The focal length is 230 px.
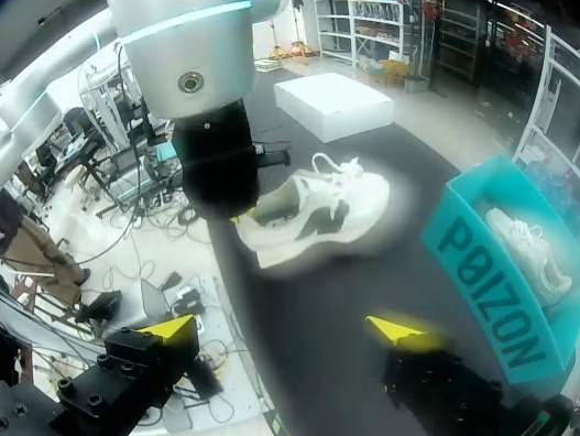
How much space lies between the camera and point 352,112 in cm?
63.5

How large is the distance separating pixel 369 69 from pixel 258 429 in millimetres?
3697

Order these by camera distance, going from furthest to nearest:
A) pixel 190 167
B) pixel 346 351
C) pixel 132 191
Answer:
pixel 132 191 > pixel 346 351 > pixel 190 167

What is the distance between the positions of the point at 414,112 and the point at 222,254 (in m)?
2.791

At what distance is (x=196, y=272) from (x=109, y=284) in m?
0.812

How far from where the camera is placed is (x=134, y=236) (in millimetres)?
1593

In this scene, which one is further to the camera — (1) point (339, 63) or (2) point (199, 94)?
(1) point (339, 63)

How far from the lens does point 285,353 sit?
0.339 meters

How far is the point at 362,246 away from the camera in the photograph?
44.9cm

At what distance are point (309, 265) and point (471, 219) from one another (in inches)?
12.12

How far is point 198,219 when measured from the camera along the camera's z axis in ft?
5.258

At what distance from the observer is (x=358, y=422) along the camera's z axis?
0.809ft

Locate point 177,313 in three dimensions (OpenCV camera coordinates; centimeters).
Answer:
(-57.3, 47.8, 101.4)

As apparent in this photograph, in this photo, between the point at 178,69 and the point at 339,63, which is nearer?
the point at 178,69

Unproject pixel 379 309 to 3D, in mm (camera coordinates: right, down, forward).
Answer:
(158, 159, 364)

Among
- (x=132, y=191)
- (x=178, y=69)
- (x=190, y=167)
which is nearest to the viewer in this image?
(x=178, y=69)

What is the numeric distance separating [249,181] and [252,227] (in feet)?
0.463

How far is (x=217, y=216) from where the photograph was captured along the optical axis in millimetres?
202

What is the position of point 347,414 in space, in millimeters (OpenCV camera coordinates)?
(94, 304, 258)

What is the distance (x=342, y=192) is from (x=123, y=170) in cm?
206.0

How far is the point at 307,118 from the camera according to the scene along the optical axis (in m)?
0.707

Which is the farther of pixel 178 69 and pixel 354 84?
pixel 354 84

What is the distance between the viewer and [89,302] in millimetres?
1236
